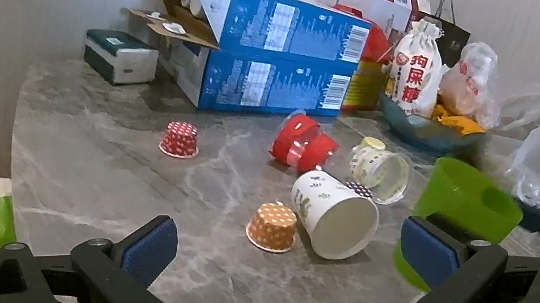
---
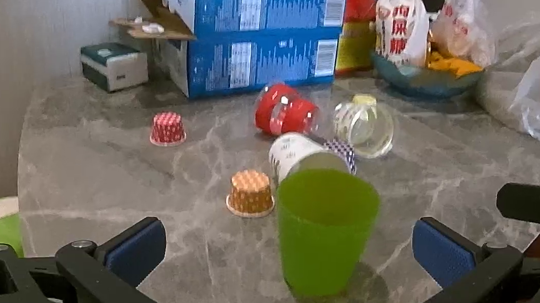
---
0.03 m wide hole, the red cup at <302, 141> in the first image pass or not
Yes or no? no
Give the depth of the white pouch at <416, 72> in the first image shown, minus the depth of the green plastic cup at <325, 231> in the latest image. 0.453 m
